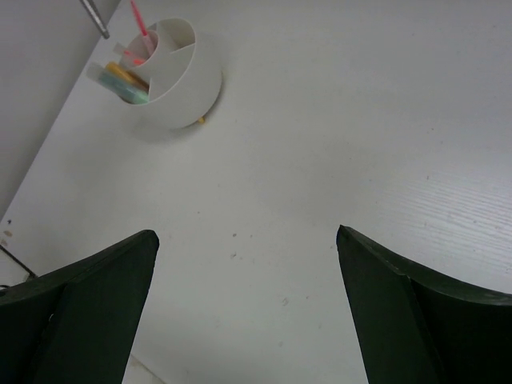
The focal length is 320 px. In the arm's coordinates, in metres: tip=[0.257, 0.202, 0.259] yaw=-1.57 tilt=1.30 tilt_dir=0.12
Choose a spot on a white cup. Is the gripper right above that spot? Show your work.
White cup: at (172, 76)
Where the gripper would land: (339, 286)
Gap right in the picture ≈ -0.186 m
Gap up in the picture ≈ 0.291 m
Picture right, in the arm's axes = (cos(yaw), sin(yaw)) = (cos(-1.57), sin(-1.57)) = (0.001, -1.000)
Picture up, in the arm's axes = (-sin(yaw), cos(yaw)) = (1.000, 0.001)
Move = gap right × picture right + gap up × picture up = -0.186 × (0.001, -1.000) + 0.291 × (1.000, 0.001) = (0.291, 0.186) m
Goal = tip + move = (0.257, 0.202) + (0.291, 0.186) = (0.548, 0.388) m
Length of the move = √(0.291² + 0.186²) = 0.345 m
Lined up (within 0.02 m)? 0.345 ≥ 0.02, so no
